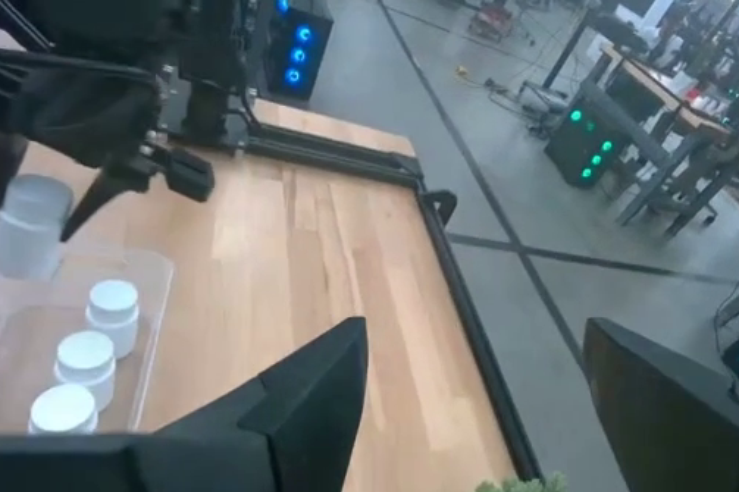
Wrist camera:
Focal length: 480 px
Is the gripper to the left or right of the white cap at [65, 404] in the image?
right
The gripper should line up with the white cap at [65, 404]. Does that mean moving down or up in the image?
down
